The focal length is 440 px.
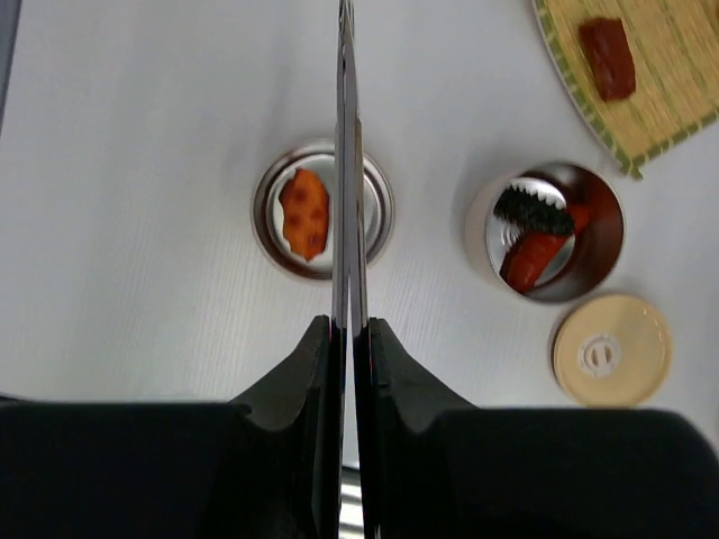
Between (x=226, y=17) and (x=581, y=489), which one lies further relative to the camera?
(x=226, y=17)

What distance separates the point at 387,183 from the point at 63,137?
27.5 centimetres

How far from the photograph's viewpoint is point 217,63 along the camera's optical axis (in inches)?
14.43

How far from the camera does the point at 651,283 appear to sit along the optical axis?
0.417 meters

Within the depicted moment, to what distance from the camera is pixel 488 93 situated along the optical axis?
0.385 m

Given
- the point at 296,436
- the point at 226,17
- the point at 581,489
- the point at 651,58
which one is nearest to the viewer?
the point at 581,489

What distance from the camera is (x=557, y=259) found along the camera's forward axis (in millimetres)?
394

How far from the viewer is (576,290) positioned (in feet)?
1.194

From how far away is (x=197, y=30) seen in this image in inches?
14.27

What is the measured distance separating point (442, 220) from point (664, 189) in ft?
0.704

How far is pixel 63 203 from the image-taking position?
14.58 inches

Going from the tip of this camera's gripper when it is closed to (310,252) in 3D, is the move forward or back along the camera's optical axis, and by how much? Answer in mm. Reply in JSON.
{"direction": "forward", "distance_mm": 216}

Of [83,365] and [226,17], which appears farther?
[83,365]

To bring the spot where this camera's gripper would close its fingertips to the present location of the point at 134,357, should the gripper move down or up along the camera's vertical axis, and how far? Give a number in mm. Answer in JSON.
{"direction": "down", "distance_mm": 56}

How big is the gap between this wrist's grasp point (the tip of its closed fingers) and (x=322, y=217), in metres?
0.225

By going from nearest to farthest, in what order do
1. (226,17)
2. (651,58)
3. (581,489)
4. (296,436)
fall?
1. (581,489)
2. (296,436)
3. (226,17)
4. (651,58)

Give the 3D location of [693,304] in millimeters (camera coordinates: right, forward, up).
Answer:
(325, 423, -31)

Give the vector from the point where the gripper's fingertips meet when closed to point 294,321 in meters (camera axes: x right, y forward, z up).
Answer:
(-0.058, 0.247, -0.024)

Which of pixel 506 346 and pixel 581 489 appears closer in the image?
pixel 581 489

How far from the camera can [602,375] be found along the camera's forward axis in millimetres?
417

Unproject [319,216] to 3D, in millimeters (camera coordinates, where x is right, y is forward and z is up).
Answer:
(-34, 361, 47)

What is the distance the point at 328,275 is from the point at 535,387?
0.746ft

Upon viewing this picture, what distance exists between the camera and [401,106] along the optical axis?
38.1 cm

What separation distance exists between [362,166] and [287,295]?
131 millimetres

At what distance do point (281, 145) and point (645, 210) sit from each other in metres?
0.341

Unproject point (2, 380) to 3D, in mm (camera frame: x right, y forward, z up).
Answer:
(-318, 384, -95)

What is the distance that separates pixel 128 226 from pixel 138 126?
0.085m
